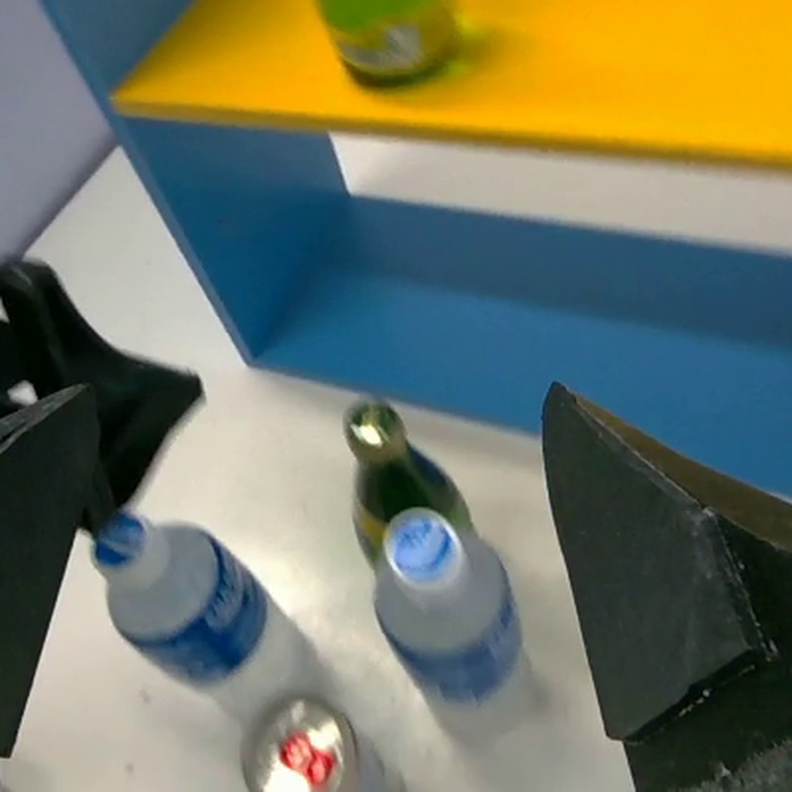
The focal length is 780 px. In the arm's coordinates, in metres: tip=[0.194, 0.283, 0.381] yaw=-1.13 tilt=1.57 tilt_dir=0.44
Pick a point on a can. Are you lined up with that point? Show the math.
Can: pixel (301, 747)
Where the gripper would land if it went straight down: (518, 764)
Error right in the picture ≈ -0.083 m
Error up in the picture ≈ -0.012 m (as if seen from straight overhead; perspective puts the point's pixel above the landing spot)
Picture right, in the arm's axes = (cos(yaw), sin(yaw)) = (cos(-1.13), sin(-1.13)) = (0.427, -0.904)
Picture up, in the arm's axes = (-sin(yaw), cos(yaw)) = (0.904, 0.427)
Move = error right × picture right + error up × picture up = -0.083 × (0.427, -0.904) + (-0.012) × (0.904, 0.427) = (-0.046, 0.070) m
New position = tip + move = (0.194, 0.283) + (-0.046, 0.070) = (0.148, 0.353) m
Distance to move = √((-0.046)² + 0.070²) = 0.084 m
Lined up (within 0.02 m)? 0.084 ≥ 0.02, so no
